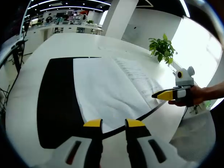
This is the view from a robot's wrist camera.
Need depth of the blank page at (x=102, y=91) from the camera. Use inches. The blank page at (x=102, y=91) sits about 8.0 in away.
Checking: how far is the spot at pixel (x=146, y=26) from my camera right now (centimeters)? Close to 212.8 cm.
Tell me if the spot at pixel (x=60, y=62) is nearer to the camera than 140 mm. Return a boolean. false
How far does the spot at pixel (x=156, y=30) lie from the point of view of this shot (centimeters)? That's 188.0 cm.
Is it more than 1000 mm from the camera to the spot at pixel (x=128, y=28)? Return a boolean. true
